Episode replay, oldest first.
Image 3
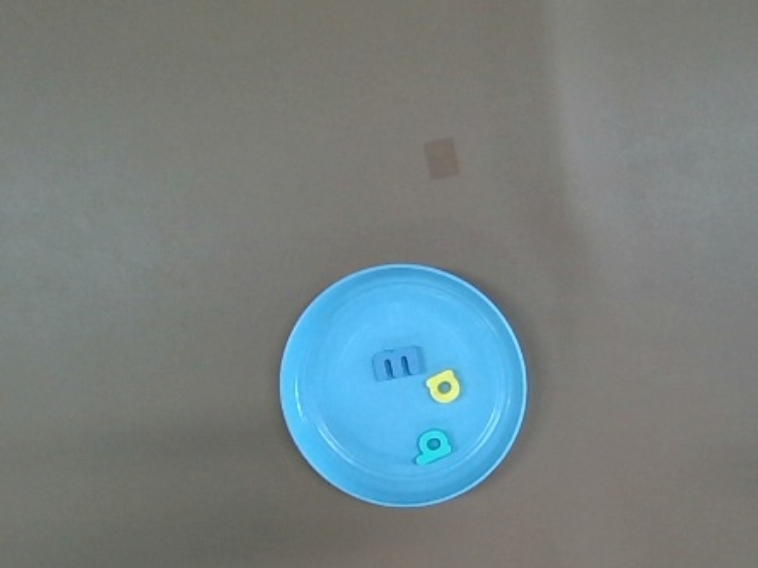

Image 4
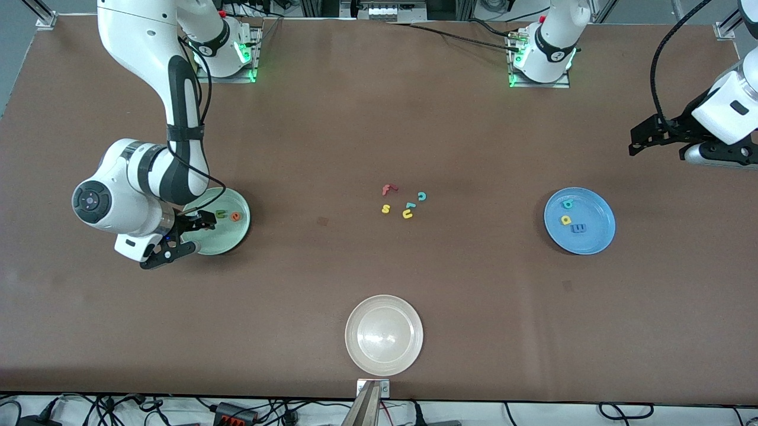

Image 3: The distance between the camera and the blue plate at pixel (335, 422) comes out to 552 mm.
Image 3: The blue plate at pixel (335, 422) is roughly 200 mm across.
